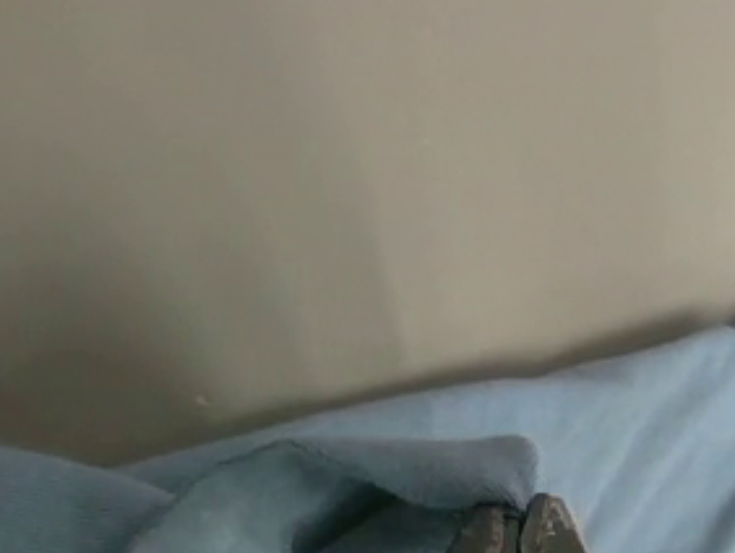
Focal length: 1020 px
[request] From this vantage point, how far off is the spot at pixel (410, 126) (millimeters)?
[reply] 217 mm
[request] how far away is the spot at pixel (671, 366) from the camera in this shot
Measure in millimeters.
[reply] 309 mm
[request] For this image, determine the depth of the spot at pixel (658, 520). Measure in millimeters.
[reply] 319 mm
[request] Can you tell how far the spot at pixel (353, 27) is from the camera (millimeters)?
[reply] 201 mm
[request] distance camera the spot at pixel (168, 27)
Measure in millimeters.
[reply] 171 mm
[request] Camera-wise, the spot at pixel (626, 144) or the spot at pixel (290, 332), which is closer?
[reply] The spot at pixel (290, 332)
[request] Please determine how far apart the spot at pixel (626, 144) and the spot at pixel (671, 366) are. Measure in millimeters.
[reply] 73 mm
